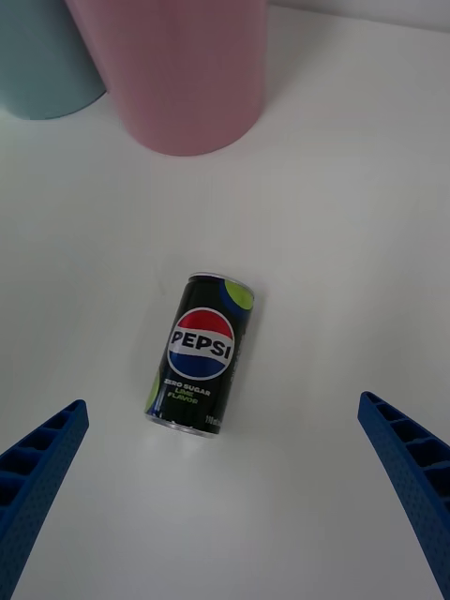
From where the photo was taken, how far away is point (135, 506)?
0.26 meters

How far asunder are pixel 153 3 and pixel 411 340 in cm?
28.9

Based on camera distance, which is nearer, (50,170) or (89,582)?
(89,582)

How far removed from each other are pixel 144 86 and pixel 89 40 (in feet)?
0.17

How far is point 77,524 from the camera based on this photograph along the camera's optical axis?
25.7 cm

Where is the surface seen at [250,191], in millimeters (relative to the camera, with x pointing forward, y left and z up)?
(335, -27, 101)

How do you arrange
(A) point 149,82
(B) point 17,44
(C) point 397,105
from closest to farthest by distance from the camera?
(A) point 149,82
(B) point 17,44
(C) point 397,105

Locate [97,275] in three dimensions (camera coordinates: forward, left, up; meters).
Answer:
(0.321, 0.107, 0.024)

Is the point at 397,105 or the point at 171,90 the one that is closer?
the point at 171,90

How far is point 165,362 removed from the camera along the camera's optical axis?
244 millimetres

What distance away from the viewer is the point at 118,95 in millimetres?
311

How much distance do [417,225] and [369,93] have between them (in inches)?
6.00

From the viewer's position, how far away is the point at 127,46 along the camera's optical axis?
0.833 feet

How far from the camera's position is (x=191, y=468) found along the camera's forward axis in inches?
10.36

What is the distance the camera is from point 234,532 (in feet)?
0.81

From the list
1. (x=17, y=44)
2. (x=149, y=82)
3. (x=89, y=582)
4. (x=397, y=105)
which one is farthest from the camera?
(x=397, y=105)

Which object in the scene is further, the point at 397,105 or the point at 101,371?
the point at 397,105

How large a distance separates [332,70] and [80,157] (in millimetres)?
272

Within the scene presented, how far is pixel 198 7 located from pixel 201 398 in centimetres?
24.8

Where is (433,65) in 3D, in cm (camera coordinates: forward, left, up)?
(36.6, -21.4, 23.9)

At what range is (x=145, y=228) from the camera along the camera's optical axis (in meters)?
0.33

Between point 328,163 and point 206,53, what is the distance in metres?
0.14

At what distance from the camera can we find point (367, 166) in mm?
334
